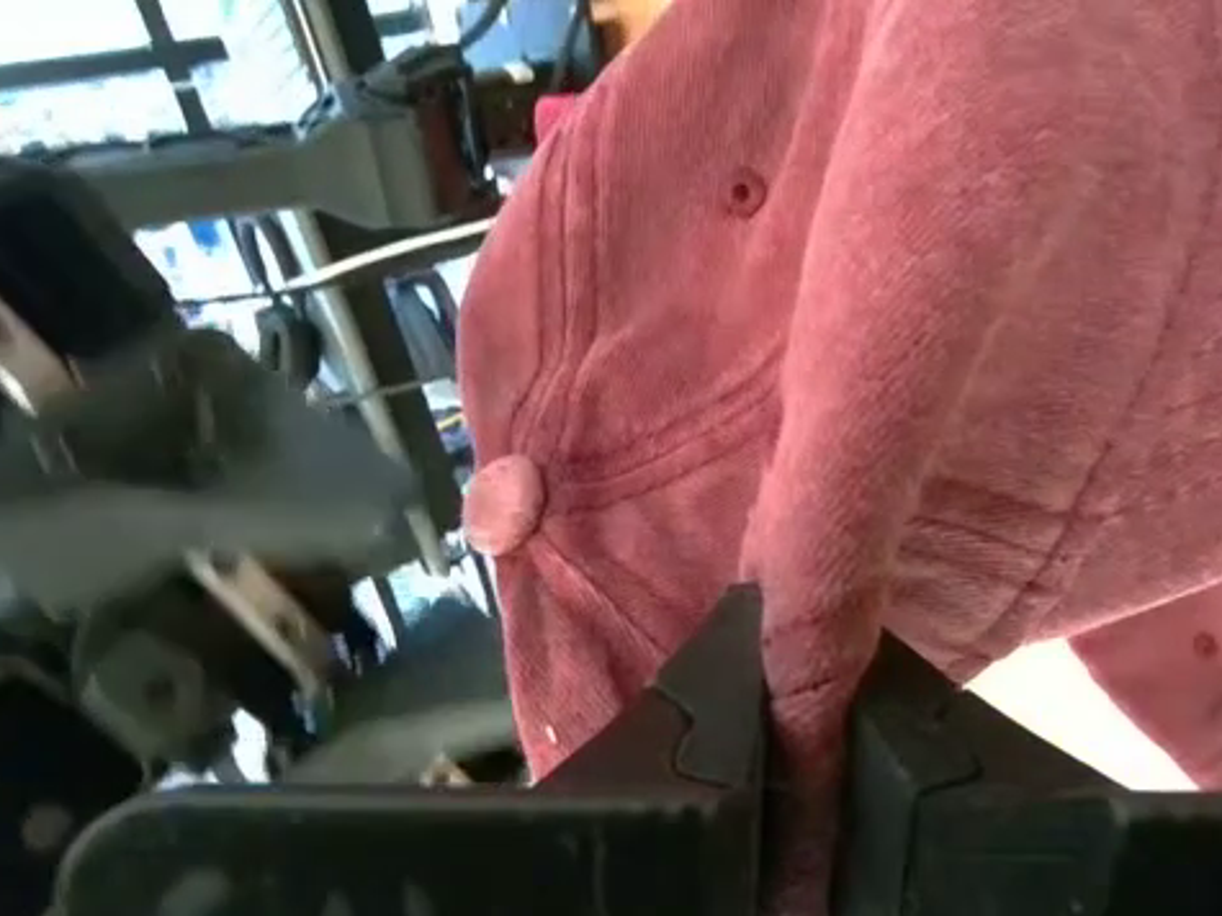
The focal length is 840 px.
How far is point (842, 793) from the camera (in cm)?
7.9
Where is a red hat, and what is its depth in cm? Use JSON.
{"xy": [893, 433], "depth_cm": 9.0}
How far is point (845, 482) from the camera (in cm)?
8.8
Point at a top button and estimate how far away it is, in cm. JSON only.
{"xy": [505, 487], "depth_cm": 14.3}
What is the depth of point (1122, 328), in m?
0.115
